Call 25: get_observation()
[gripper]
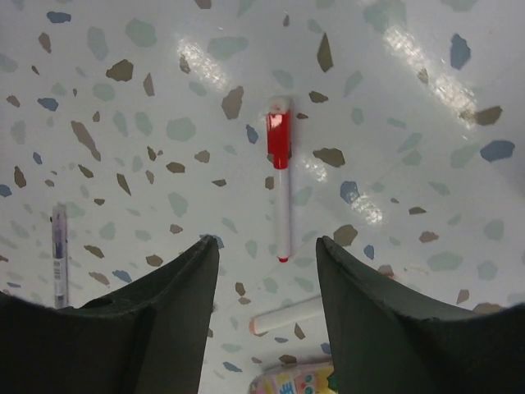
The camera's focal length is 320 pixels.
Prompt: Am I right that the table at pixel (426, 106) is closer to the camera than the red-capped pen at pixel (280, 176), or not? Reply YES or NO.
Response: YES

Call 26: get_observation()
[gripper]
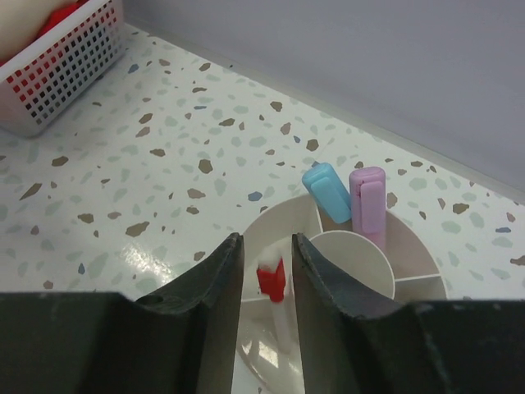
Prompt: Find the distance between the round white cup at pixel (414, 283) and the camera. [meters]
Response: 0.224 m

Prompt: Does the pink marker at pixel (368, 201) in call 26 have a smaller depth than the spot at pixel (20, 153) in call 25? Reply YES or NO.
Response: YES

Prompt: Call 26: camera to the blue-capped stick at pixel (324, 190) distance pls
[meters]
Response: 0.223 m

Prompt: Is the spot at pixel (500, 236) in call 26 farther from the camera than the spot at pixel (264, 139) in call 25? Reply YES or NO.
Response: YES

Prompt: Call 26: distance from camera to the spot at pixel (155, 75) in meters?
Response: 0.453 m

